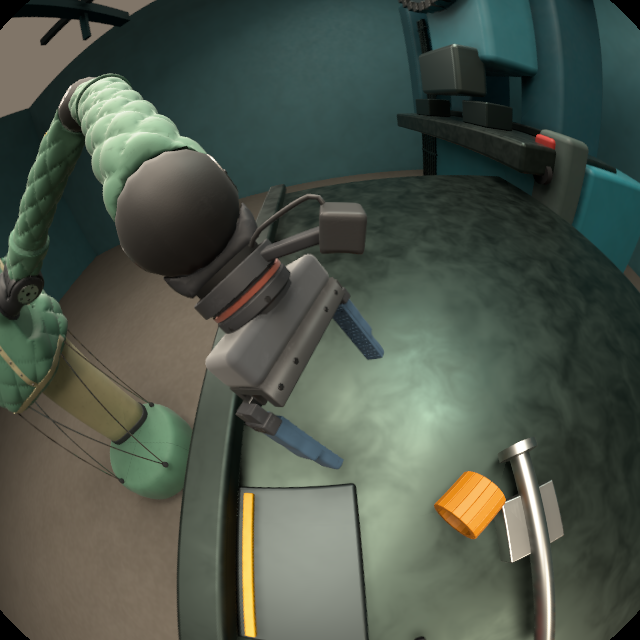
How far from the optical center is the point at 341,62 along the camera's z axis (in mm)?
2423

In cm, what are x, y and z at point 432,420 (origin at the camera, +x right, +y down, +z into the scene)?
(14.9, 13.3, 30.5)

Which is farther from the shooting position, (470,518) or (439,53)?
(439,53)

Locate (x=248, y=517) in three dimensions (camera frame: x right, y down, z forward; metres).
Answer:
(-0.085, 0.234, 0.238)

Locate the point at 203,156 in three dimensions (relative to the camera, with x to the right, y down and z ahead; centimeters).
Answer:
(-7.1, -10.0, 12.6)

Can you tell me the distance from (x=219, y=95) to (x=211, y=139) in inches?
29.66

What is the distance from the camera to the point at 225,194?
13.4 cm

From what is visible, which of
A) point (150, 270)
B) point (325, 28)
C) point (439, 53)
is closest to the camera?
point (150, 270)

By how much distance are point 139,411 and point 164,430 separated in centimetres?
18.4

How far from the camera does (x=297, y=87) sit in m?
2.71

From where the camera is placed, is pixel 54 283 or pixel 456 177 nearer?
pixel 456 177

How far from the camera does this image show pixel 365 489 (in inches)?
10.31

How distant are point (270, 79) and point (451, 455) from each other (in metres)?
4.42

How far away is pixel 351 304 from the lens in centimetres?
24.2

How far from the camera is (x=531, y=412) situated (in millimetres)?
268

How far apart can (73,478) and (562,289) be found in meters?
2.69

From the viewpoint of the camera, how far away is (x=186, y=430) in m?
1.15

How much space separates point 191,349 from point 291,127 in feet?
11.49

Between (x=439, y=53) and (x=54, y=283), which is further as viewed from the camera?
(x=54, y=283)

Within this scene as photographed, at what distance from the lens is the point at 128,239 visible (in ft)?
0.38

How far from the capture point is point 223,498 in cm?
24.2

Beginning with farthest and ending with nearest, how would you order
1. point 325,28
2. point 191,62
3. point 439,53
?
point 191,62 > point 325,28 > point 439,53

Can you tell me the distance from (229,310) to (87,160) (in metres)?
5.97
